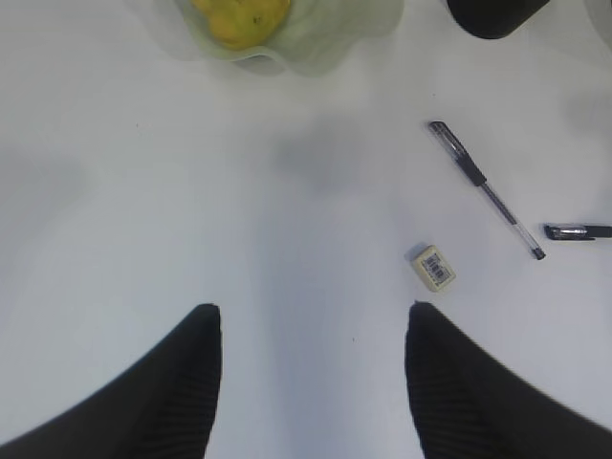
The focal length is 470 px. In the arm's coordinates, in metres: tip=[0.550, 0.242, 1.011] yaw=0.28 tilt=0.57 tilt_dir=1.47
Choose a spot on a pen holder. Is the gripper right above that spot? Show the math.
Pen holder: at (490, 19)
Where the gripper would land: (236, 305)
Error right in the image ≈ 0.209 m
Error up in the image ≈ 0.244 m
Image right, in the arm's axes = (cos(yaw), sin(yaw)) = (cos(0.28), sin(0.28)) = (0.961, 0.276)
Image up, in the arm's axes = (-sin(yaw), cos(yaw)) = (-0.276, 0.961)
Move = error right · image right + error up · image up = 0.209 · (0.961, 0.276) + 0.244 · (-0.276, 0.961) = (0.134, 0.292) m
Target = tip + move = (0.550, 0.242) + (0.134, 0.292) = (0.684, 0.534) m
Distance to move = √(0.134² + 0.292²) = 0.321 m
Lined up (within 0.02 m)? 0.321 ≥ 0.02, so no
